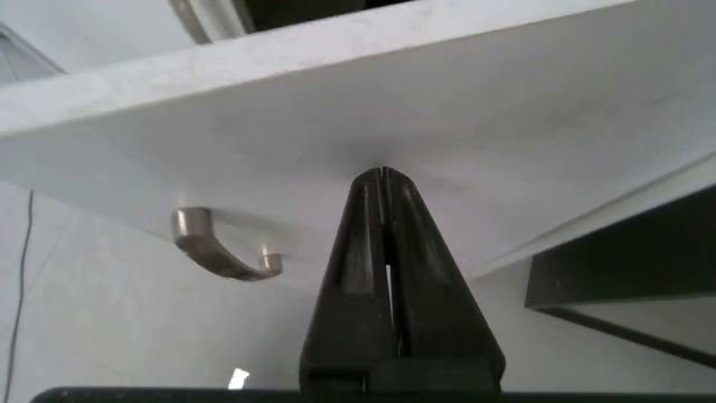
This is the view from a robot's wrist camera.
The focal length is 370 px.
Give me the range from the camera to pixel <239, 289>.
Somewhere near 0.928 m.
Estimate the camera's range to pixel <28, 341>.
I'd say 0.955 m.
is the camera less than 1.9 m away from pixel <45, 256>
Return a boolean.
true
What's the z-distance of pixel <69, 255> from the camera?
The camera is 0.992 m from pixel <69, 255>.
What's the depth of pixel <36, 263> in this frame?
The camera is 0.999 m from pixel <36, 263>.
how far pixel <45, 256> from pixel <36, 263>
My estimate is 0.030 m.
